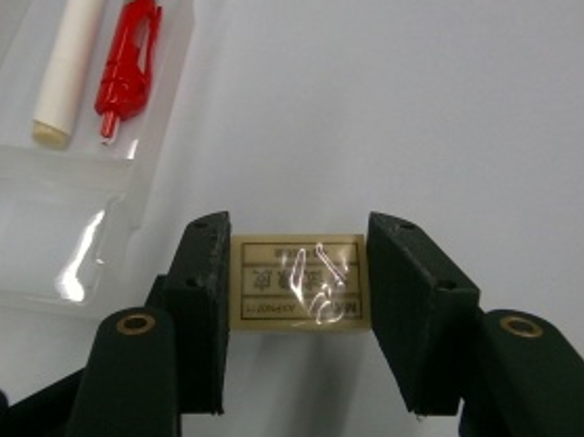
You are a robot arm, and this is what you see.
Work out how far the case @ (13, 178) is from the camera's viewpoint. (Unit: cm) Digits only.

14.5

Give me the depth of the white stick @ (74, 55). (Unit: cm) Digits only.

15.2

Check whether the distance from the camera to the surface at (197, 310) is below 9 centimeters. (yes/no)

Yes

Give me the depth of the surface at (225, 1). (Unit: cm) Digits only.

17.7

How far does the camera sit from the small cream eraser @ (298, 283)? (Unit: cm) Digits only.

9.7

Give me the depth of the red pen @ (128, 57). (Unit: cm) Digits only.

15.2

